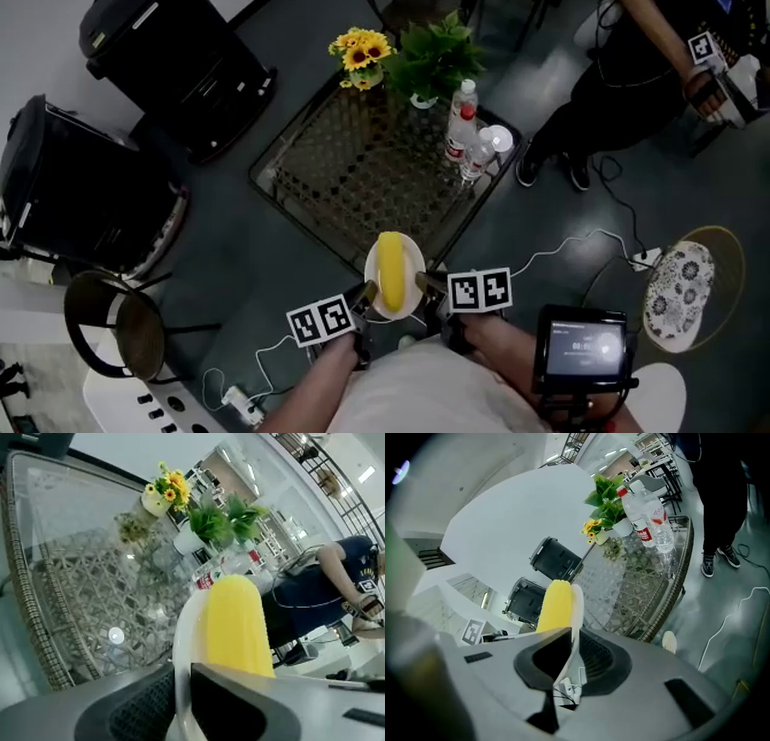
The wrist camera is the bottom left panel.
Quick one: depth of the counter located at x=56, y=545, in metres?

0.252 metres

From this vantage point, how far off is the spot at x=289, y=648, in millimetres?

2145 millimetres

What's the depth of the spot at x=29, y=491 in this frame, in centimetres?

23.3 centimetres

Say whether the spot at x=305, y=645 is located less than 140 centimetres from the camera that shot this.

no

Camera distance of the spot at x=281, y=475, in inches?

146.0 inches

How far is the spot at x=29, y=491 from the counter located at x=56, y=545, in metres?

0.146 metres

